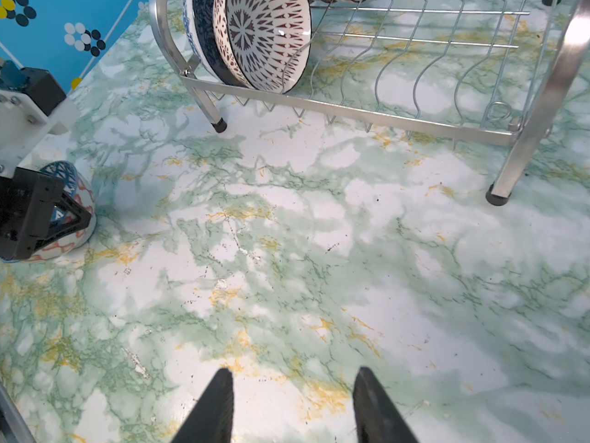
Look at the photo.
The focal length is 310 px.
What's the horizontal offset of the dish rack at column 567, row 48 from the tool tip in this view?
Roughly 14.4 cm to the right for the dish rack at column 567, row 48.

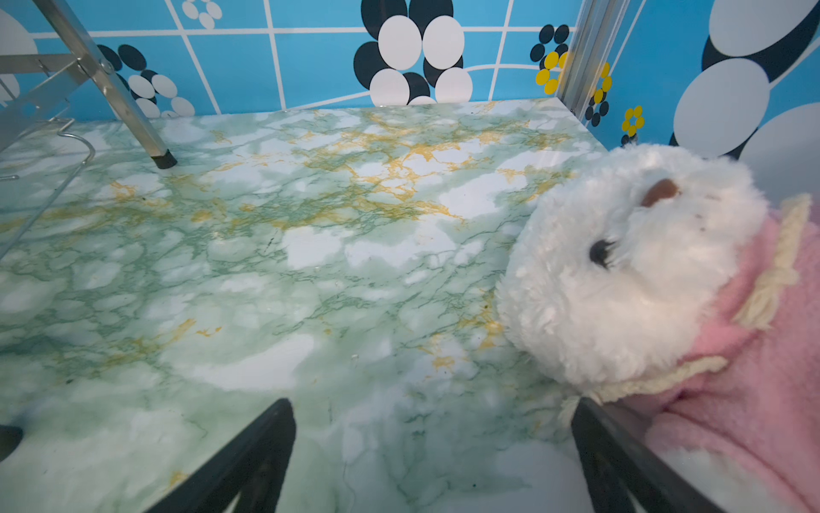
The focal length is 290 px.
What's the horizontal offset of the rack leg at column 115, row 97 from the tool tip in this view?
Roughly 25.4 cm to the left for the rack leg at column 115, row 97.

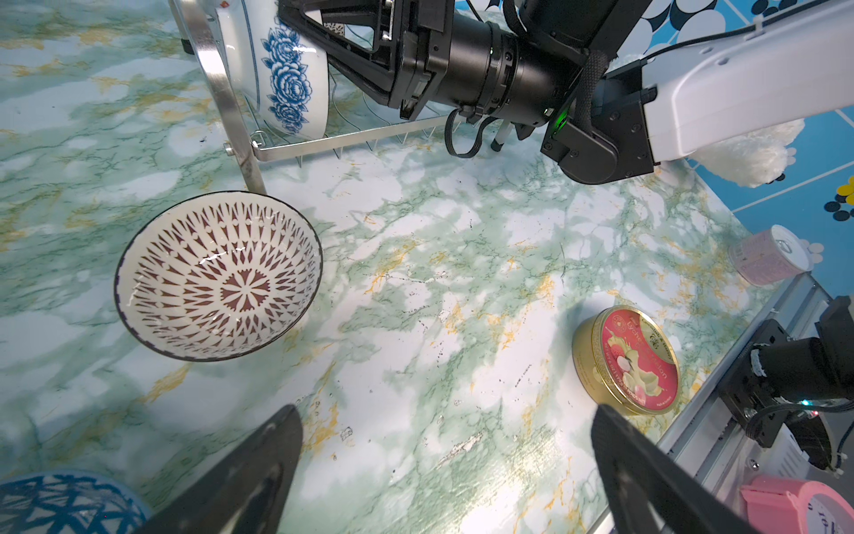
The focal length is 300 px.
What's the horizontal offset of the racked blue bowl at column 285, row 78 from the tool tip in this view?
Roughly 10.5 cm to the left for the racked blue bowl at column 285, row 78.

